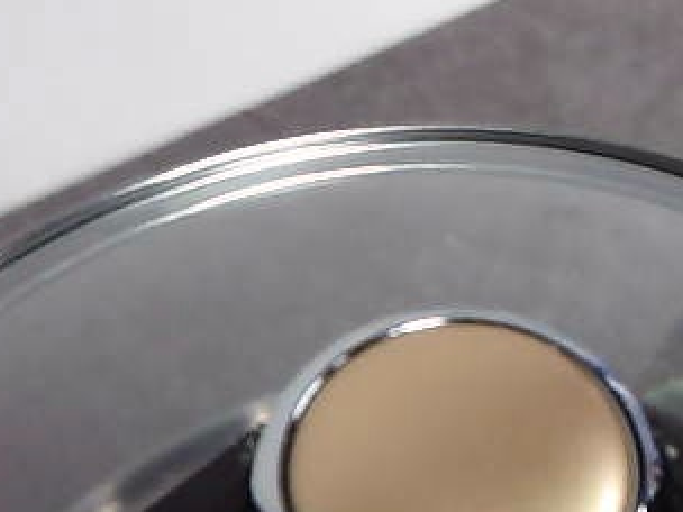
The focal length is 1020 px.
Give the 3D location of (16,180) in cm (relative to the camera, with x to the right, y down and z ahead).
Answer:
(-19.0, -4.5, 63.2)

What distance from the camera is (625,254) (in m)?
0.17

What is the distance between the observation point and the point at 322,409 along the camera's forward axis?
0.10m

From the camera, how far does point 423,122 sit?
26.08 inches

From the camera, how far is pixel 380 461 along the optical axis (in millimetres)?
99

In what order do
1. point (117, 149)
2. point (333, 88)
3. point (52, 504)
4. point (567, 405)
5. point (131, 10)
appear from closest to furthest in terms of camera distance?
point (567, 405) < point (52, 504) < point (131, 10) < point (117, 149) < point (333, 88)

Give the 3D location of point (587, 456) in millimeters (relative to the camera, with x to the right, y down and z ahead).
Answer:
(24, 19, 96)

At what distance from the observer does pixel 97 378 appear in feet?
0.57

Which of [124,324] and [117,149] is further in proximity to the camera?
[117,149]

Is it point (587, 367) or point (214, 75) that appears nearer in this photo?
point (587, 367)

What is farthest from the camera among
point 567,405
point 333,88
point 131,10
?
point 333,88

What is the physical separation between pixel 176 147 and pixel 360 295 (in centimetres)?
50.4

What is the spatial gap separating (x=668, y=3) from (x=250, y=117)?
0.33 m

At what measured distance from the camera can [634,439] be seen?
99 mm

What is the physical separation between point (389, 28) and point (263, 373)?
599mm

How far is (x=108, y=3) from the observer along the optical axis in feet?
1.99

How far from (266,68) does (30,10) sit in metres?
0.16

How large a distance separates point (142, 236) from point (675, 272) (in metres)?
0.09

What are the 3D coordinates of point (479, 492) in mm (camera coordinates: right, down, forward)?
(13, 22, 95)

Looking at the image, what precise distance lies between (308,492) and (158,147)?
592mm

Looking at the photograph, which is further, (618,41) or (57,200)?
(618,41)

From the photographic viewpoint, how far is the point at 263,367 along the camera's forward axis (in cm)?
17.7

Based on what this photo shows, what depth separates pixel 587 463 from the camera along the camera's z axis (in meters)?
0.10
